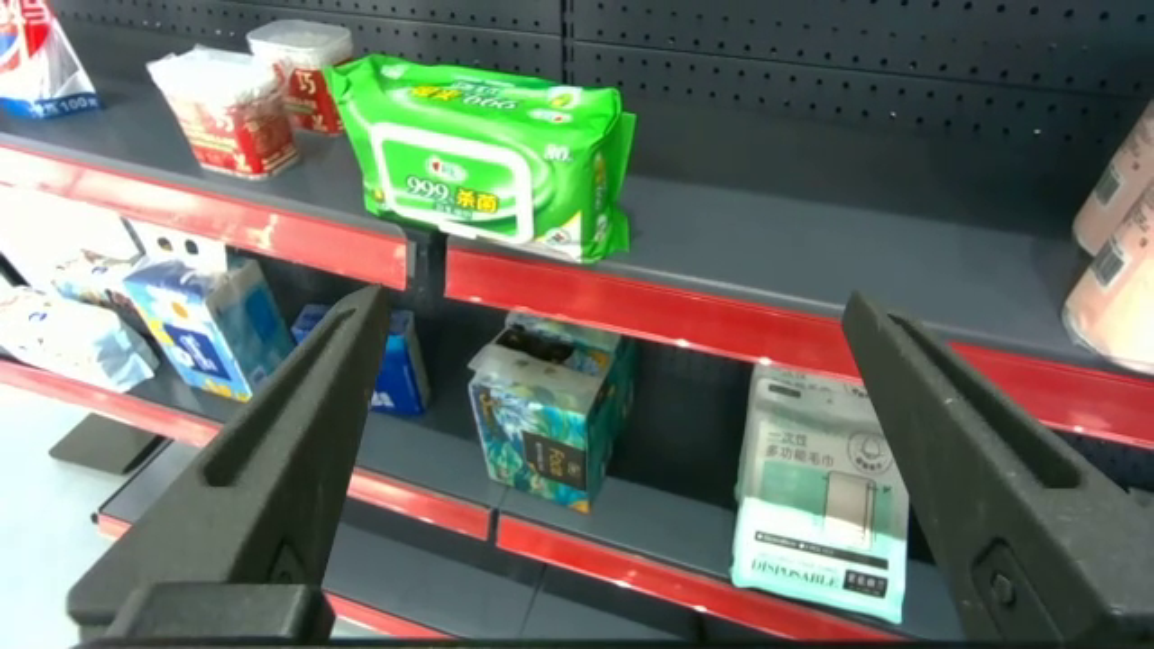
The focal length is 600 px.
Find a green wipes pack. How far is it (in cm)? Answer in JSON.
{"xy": [491, 150], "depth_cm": 36.2}
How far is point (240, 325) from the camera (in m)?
0.764
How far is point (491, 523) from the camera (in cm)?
71.0
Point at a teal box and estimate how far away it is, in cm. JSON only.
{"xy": [210, 314], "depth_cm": 72.4}
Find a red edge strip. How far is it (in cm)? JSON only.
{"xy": [1088, 402], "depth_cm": 34.8}
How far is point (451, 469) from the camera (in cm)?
75.5
